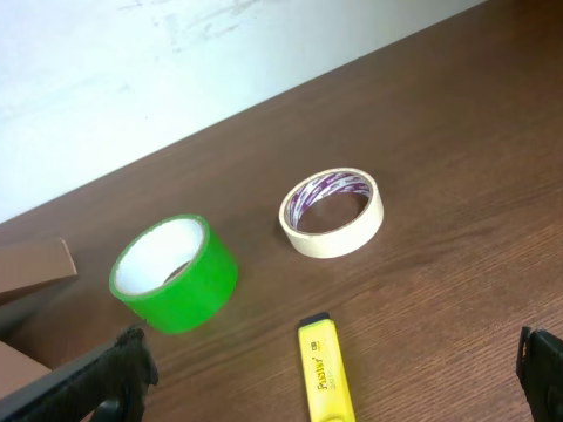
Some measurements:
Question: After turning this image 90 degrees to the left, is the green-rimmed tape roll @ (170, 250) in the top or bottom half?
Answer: bottom

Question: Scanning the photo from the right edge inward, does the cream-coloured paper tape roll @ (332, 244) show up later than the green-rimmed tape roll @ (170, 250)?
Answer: no

